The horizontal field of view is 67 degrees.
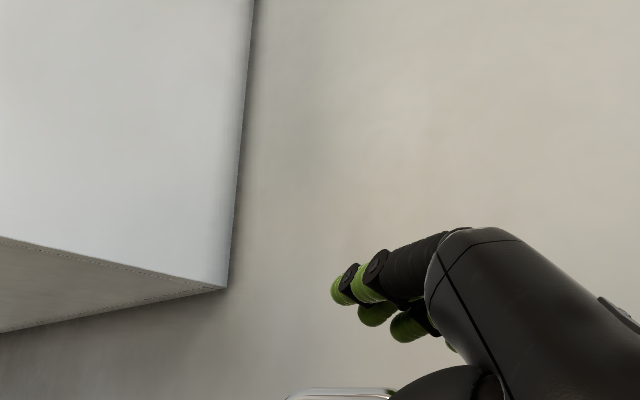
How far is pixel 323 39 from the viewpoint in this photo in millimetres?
588

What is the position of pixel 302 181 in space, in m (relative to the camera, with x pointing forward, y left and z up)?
(0.534, 0.019, 0.020)

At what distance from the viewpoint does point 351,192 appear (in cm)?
48.1

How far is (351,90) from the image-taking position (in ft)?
1.728

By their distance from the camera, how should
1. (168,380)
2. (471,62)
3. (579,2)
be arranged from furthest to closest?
(168,380), (471,62), (579,2)

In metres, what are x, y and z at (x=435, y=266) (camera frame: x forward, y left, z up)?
(0.131, -0.031, -0.018)

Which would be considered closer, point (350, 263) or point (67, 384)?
point (350, 263)

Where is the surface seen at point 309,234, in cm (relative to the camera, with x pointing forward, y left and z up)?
(50.1, 1.1, -3.6)

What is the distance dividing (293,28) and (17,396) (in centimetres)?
79.6

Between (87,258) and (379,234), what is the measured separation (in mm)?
274

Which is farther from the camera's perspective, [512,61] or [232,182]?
[232,182]

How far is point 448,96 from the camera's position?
438 mm

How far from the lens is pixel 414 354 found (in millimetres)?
383

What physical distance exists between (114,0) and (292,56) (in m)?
0.213

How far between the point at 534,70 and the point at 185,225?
378 mm

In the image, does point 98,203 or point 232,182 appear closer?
point 98,203

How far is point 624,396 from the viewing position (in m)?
0.070

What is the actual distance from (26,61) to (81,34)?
7.0 cm

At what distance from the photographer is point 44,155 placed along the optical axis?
1.446 feet

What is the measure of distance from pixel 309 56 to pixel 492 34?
0.238m

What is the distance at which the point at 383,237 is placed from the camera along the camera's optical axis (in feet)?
1.436

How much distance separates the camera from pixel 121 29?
1.760ft

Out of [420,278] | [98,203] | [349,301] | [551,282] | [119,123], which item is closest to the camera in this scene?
[551,282]
